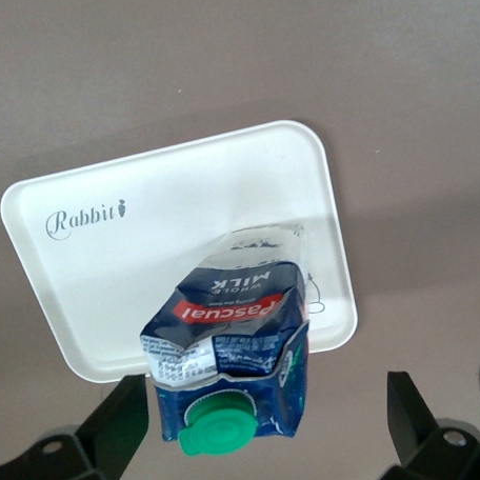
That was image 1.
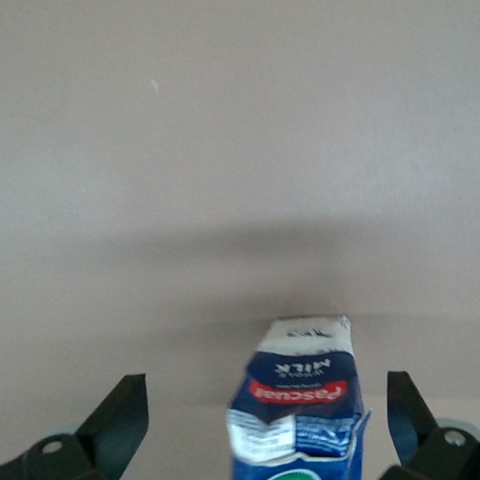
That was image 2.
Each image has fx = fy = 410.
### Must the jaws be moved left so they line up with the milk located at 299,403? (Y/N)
N

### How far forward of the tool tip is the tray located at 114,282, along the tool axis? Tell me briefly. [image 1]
About 23.7 cm along the axis.

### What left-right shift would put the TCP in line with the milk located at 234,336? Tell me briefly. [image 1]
Roughly 1.4 cm left.

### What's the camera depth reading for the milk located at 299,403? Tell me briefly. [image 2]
Estimated at 21.2 cm.

